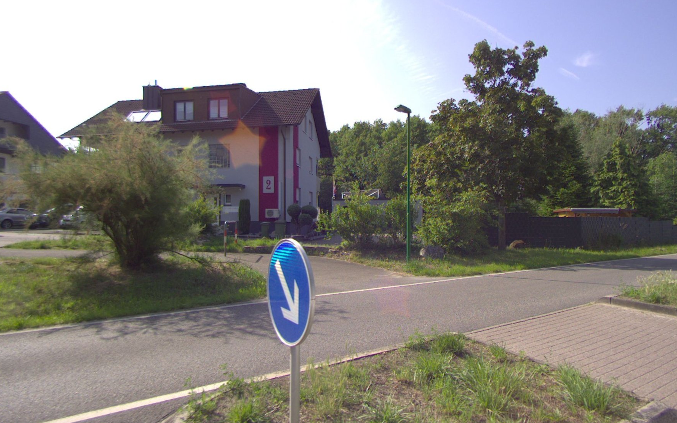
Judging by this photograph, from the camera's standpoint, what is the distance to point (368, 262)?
11.9m

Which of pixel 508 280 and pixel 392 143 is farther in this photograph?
pixel 392 143

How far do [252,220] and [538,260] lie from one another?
16.8 metres

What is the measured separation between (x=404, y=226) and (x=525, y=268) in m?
3.58

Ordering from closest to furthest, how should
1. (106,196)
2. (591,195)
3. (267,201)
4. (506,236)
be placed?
(106,196), (506,236), (267,201), (591,195)

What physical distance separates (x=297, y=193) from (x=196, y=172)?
17719mm

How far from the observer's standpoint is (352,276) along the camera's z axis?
9157mm

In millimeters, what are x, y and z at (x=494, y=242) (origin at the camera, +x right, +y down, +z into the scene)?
(7034, 1354, 17214)

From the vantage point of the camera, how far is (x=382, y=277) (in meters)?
9.13

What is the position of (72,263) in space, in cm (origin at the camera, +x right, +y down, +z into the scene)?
(-543, 102, 763)

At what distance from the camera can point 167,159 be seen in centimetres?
830

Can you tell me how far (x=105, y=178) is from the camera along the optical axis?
7.69m

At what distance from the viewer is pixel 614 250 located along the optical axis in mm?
16022

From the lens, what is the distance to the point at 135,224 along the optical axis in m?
8.69

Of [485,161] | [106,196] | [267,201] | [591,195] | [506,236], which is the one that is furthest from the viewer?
[591,195]

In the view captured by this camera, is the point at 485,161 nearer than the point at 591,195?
Yes

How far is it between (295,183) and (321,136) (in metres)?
8.12

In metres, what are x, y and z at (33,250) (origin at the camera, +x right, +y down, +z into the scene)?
(-8.04, 1.00, 9.81)

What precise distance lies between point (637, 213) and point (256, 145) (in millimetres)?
24726

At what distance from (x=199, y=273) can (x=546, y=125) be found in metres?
15.1

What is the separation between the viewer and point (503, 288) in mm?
7574

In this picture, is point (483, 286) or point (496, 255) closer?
point (483, 286)

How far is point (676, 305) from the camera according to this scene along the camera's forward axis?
5.94m
